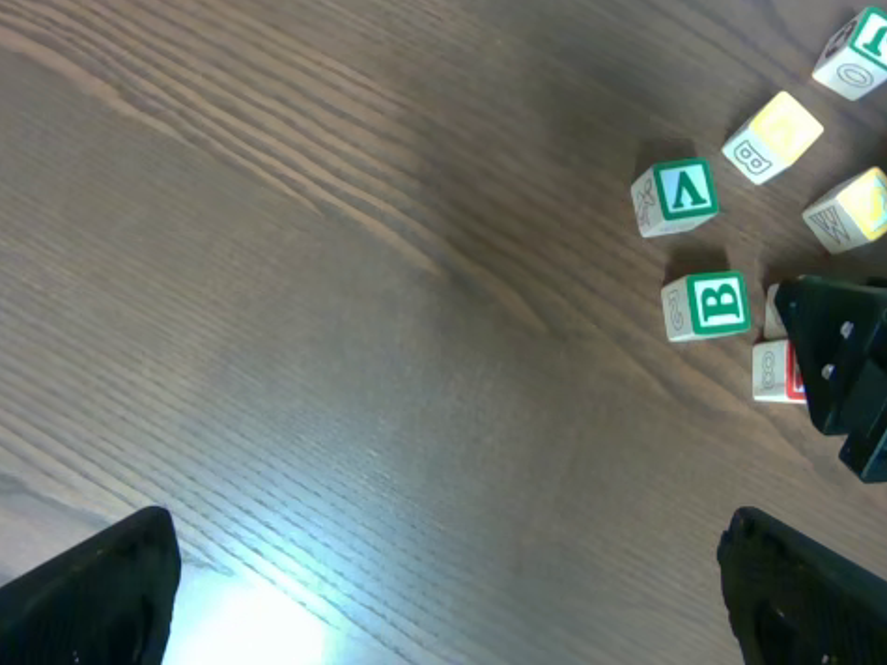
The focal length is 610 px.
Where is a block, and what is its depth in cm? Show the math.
Pixel: (779, 133)
Edges: (750, 117), (794, 161)
Size in the image = √((794 - 750)² + (161 - 117)²) = 62 px
Real size ≈ 3.2 cm
Distance = focal length × real size / size in the image = 610 × 3.2 / 62 = 31.5 cm
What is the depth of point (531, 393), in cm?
31.6
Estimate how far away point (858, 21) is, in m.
0.32
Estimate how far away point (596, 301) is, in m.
0.32
